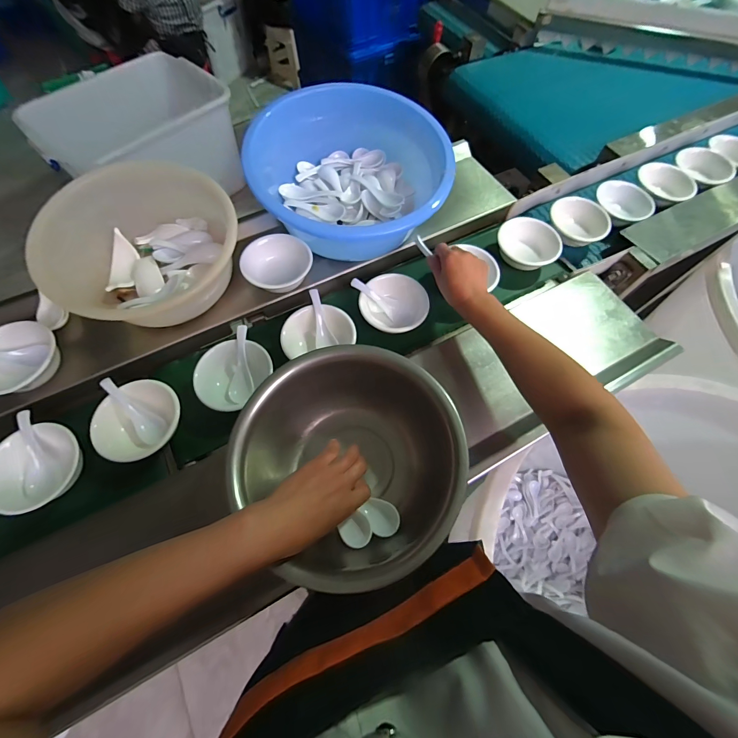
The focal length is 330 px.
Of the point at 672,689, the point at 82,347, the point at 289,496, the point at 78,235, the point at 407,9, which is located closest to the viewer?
the point at 672,689

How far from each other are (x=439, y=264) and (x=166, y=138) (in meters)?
1.788

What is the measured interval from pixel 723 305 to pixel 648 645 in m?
0.935

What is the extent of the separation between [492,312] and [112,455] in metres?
0.550

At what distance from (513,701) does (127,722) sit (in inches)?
56.96

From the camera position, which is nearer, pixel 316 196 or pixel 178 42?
pixel 316 196

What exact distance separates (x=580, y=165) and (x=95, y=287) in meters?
1.009

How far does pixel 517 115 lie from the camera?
863 millimetres

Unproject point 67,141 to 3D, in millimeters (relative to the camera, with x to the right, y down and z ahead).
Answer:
(-1424, -1072, 1575)

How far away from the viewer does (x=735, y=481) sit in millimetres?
684

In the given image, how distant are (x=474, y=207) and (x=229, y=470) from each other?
631 millimetres

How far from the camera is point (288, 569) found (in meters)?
0.308

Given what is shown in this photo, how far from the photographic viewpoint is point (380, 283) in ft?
1.874

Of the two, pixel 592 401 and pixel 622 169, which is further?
pixel 622 169

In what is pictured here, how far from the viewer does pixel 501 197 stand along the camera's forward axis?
66.9 cm

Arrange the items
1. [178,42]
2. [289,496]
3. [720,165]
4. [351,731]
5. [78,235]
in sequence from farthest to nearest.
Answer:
[178,42]
[720,165]
[78,235]
[289,496]
[351,731]

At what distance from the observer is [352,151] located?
65.3 cm

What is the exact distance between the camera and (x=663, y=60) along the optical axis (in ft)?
3.138

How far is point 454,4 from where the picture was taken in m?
1.131

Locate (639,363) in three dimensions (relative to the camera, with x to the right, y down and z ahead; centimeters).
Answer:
(42.9, -0.9, 52.9)

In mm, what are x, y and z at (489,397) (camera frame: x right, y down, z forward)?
(177, 41, 488)

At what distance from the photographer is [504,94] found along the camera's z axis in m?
0.905

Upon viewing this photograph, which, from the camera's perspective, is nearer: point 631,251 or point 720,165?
point 631,251
